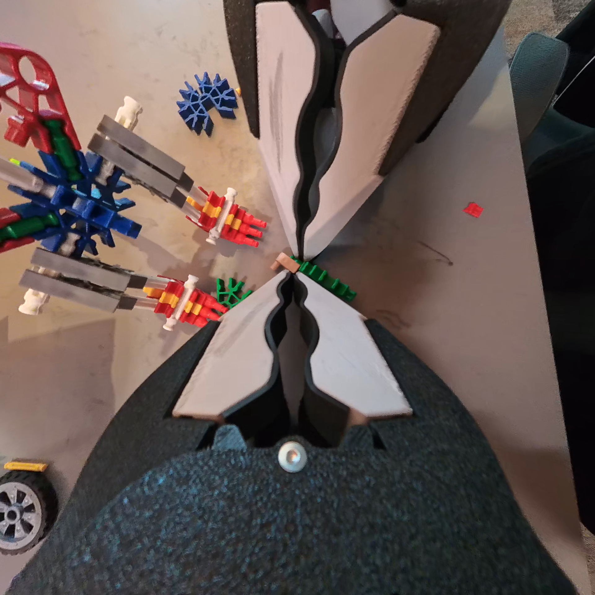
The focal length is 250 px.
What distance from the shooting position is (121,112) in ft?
0.30

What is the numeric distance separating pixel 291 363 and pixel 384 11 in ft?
0.51

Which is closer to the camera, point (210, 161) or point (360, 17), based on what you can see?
point (360, 17)

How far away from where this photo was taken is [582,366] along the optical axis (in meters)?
0.14

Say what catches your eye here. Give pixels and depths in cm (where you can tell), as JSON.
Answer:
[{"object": "wheel", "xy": [22, 512], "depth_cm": 15.2}, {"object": "blue connector", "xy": [207, 103], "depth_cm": 16.1}, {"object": "small green toothed connector", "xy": [325, 280]}, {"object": "construction-toy model", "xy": [74, 199], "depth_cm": 8.4}, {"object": "tan clip", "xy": [285, 262], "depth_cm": 14.8}]

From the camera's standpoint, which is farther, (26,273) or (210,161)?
(210,161)

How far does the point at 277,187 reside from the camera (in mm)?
119

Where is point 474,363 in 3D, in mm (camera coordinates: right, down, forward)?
(102, 38, 144)

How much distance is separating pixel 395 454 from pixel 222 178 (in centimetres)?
17.0

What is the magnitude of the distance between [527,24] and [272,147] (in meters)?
1.87

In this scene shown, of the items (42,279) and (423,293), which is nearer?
(42,279)

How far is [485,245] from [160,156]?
174 millimetres

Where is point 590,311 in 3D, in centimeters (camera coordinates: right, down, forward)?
(16.7, 0.8, 14.2)

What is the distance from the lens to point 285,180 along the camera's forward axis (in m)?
0.12

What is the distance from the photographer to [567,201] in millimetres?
163

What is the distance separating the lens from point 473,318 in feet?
0.48

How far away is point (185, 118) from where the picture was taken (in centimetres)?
16.4

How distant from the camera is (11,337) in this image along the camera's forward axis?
0.539ft
